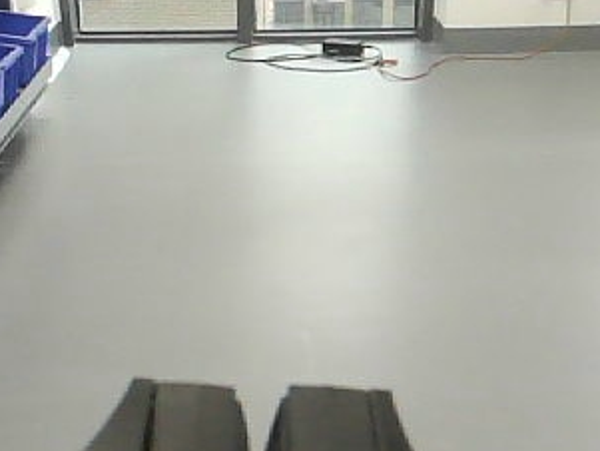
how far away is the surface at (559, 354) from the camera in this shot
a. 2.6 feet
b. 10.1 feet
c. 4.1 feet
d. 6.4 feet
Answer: d. 6.4 feet
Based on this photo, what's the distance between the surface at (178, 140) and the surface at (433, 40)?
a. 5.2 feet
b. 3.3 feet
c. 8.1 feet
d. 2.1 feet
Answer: a. 5.2 feet
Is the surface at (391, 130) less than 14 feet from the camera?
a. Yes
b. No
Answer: a. Yes
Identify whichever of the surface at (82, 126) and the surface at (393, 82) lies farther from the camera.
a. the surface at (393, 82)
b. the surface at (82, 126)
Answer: a. the surface at (393, 82)
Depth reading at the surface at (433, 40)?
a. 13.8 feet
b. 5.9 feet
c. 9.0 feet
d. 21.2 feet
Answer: a. 13.8 feet
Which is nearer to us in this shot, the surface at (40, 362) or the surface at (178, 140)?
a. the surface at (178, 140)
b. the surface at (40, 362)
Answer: b. the surface at (40, 362)
